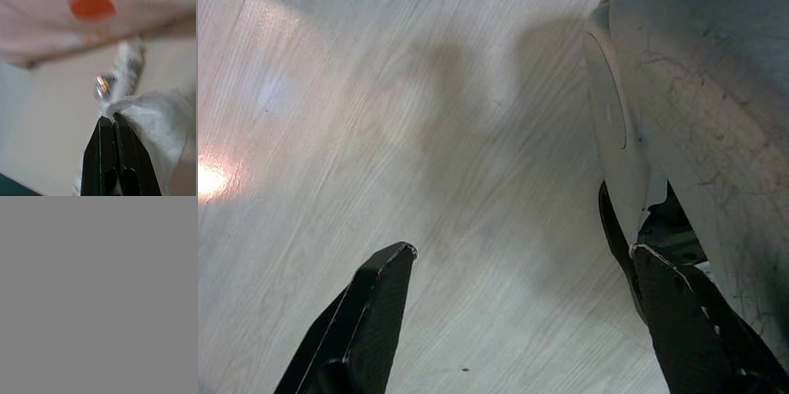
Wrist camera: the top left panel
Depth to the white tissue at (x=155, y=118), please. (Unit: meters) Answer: 0.100 meters
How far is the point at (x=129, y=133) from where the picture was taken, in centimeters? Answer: 7.9 centimeters
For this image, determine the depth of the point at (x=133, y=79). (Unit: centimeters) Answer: 16.9 centimeters
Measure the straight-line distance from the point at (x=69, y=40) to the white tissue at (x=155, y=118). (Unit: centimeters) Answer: 13.9 centimeters
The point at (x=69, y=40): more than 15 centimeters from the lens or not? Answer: yes
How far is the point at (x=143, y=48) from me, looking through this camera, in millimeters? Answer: 176 millimeters
